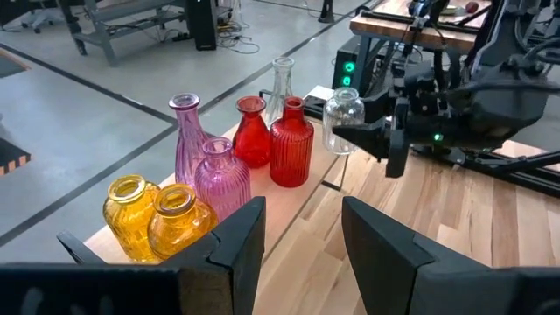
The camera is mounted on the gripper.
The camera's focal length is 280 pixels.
Question: Width of the red vase located at x=292, y=130 please.
Options: 9.1 cm | 5.4 cm
Answer: 5.4 cm

Question: Distance of the red vase located at x=292, y=130 from the lens?
Options: 69.5 cm | 10.1 cm | 36.6 cm | 19.2 cm
Answer: 36.6 cm

